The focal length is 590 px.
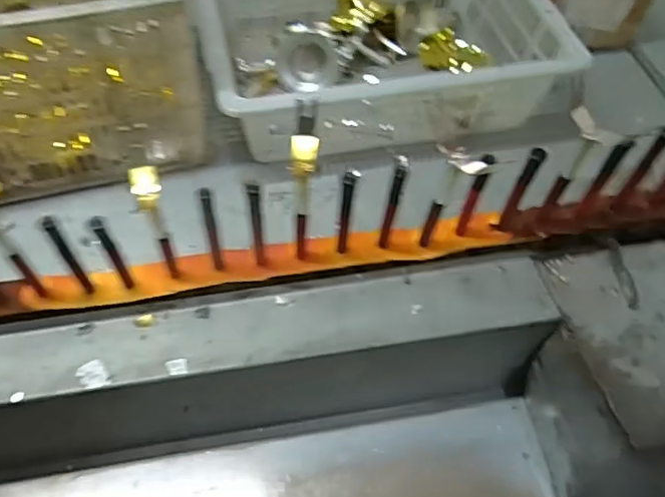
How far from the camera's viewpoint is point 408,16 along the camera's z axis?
1025 millimetres

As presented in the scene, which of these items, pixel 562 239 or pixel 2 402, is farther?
pixel 562 239

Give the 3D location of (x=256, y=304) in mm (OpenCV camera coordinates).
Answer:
(-94, 68, 721)

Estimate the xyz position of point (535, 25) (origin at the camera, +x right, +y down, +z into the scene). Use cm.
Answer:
(30.6, -33.9, 92.5)

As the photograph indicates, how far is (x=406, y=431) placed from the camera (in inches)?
32.74

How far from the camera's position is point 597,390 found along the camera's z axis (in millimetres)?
694

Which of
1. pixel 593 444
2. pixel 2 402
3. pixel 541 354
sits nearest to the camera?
pixel 2 402

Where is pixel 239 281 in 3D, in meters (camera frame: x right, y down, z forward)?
(-0.117, 0.041, 0.733)

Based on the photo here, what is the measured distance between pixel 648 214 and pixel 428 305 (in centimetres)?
35.8

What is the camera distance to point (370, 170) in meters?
0.885

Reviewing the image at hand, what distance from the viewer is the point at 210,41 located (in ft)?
2.637

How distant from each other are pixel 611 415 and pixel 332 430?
1.148 ft

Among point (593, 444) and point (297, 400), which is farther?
point (297, 400)

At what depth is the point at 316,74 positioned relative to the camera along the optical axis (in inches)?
37.91

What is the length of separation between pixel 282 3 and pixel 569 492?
36.00 inches

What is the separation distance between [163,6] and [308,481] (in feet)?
2.019

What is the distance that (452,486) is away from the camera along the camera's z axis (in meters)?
0.791

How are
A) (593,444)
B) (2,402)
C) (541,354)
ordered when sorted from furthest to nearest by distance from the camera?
(541,354) → (593,444) → (2,402)

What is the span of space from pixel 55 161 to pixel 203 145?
0.653 feet

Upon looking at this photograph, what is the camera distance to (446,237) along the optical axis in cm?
75.9

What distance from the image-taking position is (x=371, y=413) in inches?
32.81

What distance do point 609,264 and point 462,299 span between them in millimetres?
208

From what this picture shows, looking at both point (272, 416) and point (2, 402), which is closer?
point (2, 402)
